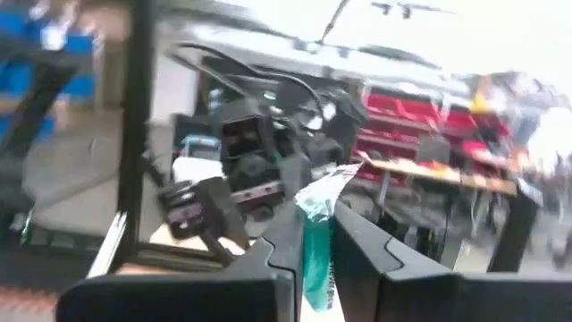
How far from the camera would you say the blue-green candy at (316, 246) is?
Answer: 93 mm
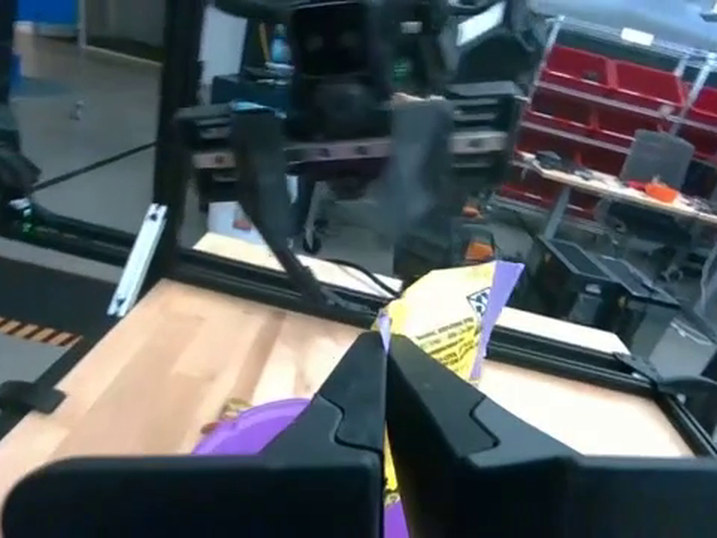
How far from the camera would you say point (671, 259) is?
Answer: 3590 mm
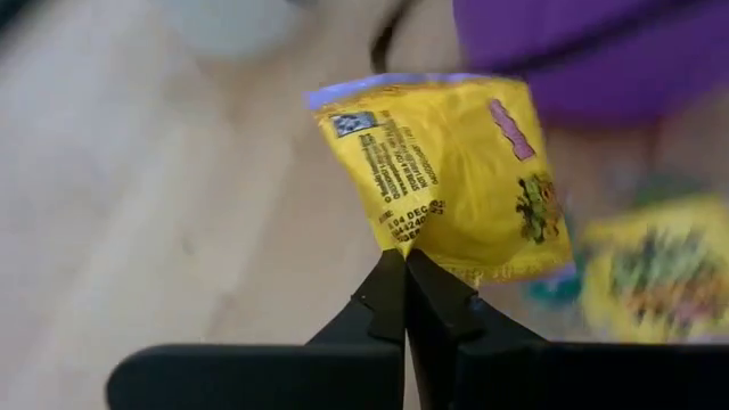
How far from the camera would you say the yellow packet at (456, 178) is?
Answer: 107 mm
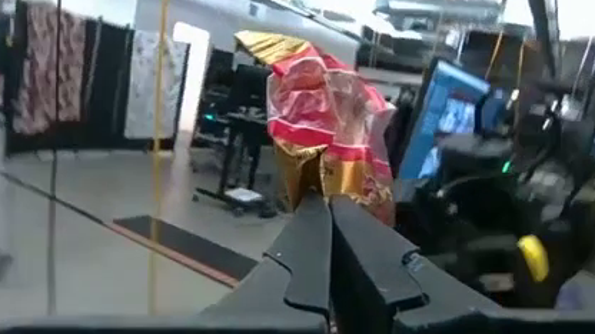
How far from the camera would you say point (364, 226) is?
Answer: 87 mm
